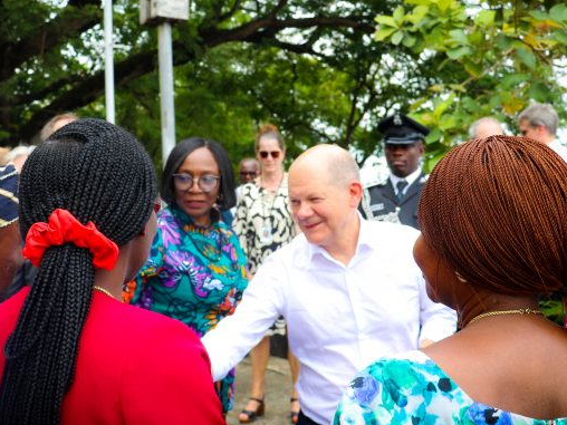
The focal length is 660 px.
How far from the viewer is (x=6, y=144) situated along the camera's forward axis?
13.0 metres

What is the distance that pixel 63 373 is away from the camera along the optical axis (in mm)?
1525

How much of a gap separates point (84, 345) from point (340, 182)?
1856mm

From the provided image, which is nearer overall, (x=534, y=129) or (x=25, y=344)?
(x=25, y=344)

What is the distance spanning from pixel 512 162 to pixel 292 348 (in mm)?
1876

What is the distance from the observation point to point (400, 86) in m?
16.7

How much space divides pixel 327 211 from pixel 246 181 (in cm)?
668

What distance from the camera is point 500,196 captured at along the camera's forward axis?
1.52m

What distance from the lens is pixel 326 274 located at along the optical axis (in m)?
3.12

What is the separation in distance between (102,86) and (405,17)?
1132cm

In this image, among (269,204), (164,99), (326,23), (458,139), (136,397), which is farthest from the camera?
(326,23)

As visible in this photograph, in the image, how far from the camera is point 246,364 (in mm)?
7591

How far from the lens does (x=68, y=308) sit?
1.57 metres

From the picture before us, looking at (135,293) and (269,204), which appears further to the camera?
(269,204)

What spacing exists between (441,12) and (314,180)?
2.14 m

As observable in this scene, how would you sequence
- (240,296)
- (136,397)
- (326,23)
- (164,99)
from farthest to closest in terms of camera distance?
(326,23), (164,99), (240,296), (136,397)

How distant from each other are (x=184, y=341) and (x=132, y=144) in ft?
1.82

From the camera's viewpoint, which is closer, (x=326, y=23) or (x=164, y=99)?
(x=164, y=99)

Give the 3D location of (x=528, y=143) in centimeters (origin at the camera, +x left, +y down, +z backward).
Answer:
(-59, -17, -160)

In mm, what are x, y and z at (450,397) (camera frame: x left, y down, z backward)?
(-355, 393, -1422)

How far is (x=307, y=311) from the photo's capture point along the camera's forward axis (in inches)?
121

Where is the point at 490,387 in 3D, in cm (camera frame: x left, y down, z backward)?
(-44, 38, -144)

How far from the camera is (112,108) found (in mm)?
10264
